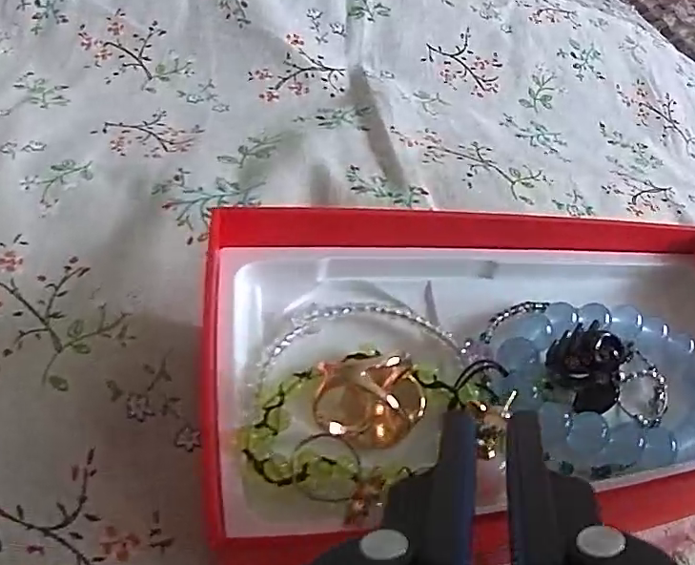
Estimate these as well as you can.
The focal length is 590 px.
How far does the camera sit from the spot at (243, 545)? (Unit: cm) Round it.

10cm.

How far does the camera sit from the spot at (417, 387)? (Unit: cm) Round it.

14cm.

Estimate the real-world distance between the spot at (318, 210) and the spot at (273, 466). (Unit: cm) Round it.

7cm.

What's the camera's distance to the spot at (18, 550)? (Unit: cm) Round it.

13cm.

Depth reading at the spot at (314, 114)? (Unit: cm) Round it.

31cm.

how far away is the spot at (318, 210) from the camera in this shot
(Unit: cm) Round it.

16cm.

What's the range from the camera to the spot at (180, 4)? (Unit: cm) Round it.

33cm.

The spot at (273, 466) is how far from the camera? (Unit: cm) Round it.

13cm.

